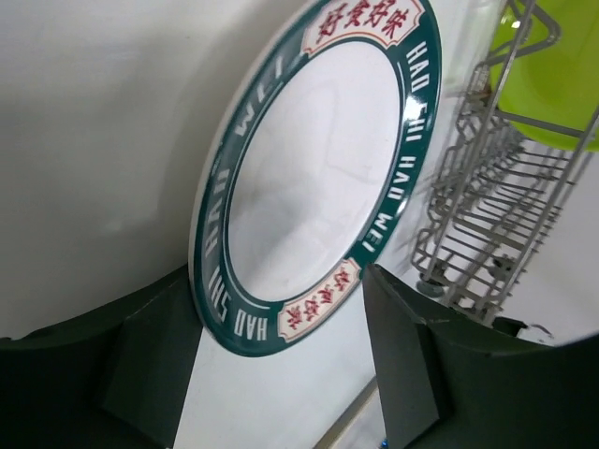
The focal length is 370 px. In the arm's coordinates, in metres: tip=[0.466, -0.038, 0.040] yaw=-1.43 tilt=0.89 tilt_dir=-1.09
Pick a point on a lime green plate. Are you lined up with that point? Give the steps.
Lime green plate: pixel (552, 86)
Going straight down, the gripper lands at: (254, 250)
Gap right in the image ≈ 0.278 m
Gap up in the image ≈ 0.023 m
Image right, in the arm's axes = (cos(yaw), sin(yaw)) = (cos(-1.43), sin(-1.43)) = (0.140, -0.990)
Image up, in the arm's axes = (-sin(yaw), cos(yaw)) = (0.990, 0.140)
Move = gap right × image right + gap up × image up = 0.278 × (0.140, -0.990) + 0.023 × (0.990, 0.140) = (0.062, -0.272) m
Goal = tip + move = (0.466, -0.038) + (0.062, -0.272) = (0.528, -0.310) m
Length of the move = √(0.062² + (-0.272)²) = 0.279 m
Lined up (within 0.02 m)? 0.279 ≥ 0.02, so no
